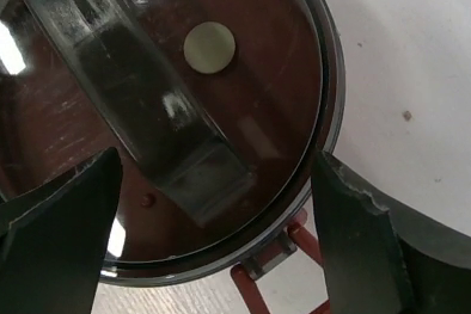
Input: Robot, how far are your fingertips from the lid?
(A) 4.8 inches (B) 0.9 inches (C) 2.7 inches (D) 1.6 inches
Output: (D)
